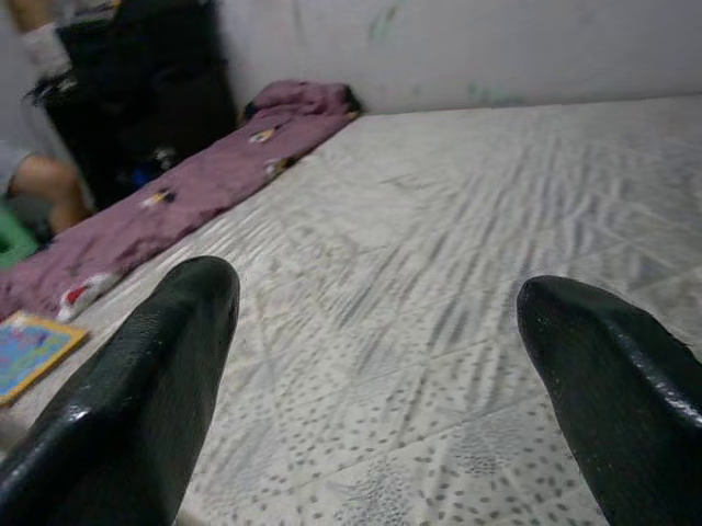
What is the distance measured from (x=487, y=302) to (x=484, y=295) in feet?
0.058

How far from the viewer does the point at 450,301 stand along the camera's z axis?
0.644 meters

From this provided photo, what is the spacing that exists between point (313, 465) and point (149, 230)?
748 millimetres

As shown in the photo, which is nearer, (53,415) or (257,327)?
(53,415)

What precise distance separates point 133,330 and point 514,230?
2.539ft

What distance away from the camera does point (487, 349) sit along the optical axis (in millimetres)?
556

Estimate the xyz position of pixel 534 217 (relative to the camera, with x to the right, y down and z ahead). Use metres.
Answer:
(0.328, -0.078, 0.793)

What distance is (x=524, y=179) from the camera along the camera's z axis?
0.926 m

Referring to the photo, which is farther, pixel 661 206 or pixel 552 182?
pixel 552 182

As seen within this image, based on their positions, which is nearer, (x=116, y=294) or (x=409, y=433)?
(x=409, y=433)

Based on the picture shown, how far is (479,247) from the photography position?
749 millimetres

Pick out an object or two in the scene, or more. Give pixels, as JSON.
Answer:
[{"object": "blanket", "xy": [187, 186]}, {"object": "person", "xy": [43, 182]}]

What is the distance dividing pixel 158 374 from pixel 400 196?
3.037ft

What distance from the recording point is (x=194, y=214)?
3.512 ft

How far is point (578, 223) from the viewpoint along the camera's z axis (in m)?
0.755

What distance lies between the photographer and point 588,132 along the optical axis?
1.064 meters

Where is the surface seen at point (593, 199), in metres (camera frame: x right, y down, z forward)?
(0.443, -0.112, 0.806)

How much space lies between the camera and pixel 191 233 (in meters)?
1.031
